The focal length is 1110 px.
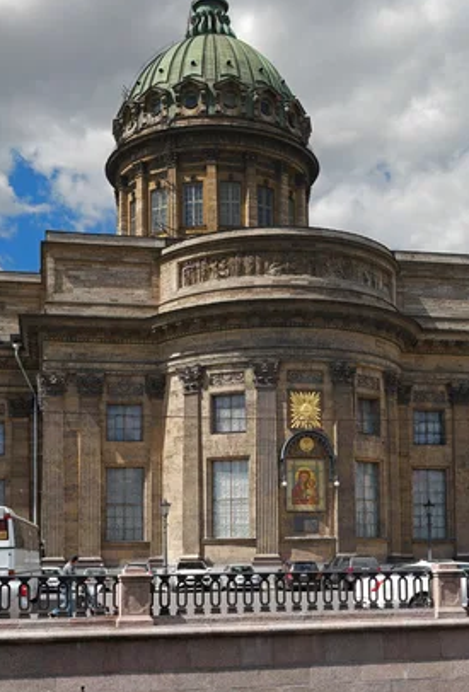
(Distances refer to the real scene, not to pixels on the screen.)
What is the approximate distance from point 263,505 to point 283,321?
6.83 metres

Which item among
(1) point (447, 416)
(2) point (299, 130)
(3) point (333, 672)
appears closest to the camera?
(3) point (333, 672)

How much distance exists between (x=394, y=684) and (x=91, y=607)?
5.67m

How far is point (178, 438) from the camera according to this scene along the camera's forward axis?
42383 mm

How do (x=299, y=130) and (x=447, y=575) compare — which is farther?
(x=299, y=130)

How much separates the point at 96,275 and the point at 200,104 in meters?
13.9

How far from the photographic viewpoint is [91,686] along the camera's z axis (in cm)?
1858

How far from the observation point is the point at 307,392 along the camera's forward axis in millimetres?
41050

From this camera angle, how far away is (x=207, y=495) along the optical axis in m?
41.2

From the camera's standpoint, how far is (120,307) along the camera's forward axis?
44192 millimetres

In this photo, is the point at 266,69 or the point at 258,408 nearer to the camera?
the point at 258,408

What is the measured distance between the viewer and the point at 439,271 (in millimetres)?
48423

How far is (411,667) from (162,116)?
130 feet

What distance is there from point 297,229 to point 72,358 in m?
10.2

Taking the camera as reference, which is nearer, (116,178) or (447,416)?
(447,416)

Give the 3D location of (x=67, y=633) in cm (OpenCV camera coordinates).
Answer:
(-282, 486, 1858)

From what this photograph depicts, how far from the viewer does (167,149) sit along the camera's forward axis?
5430 centimetres

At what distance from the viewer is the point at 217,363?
4165 cm

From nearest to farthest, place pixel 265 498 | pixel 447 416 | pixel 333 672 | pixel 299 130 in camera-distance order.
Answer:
1. pixel 333 672
2. pixel 265 498
3. pixel 447 416
4. pixel 299 130

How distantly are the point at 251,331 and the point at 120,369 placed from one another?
19.6 ft

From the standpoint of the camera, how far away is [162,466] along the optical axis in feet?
142

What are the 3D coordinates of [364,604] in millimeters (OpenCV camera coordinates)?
(2455, 4895, 20920)

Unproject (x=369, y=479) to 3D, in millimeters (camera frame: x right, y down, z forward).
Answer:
(5157, 5126, 42368)
